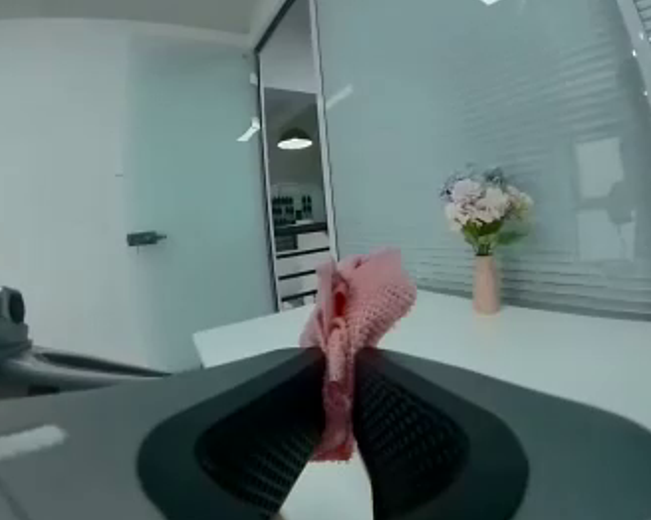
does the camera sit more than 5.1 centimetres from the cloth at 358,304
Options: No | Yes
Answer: Yes
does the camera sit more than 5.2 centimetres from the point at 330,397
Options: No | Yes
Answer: Yes
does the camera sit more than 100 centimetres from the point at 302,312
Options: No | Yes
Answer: No
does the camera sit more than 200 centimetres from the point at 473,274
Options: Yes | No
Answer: No
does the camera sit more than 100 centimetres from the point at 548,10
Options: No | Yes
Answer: No
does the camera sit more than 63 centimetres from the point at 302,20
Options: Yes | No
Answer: Yes
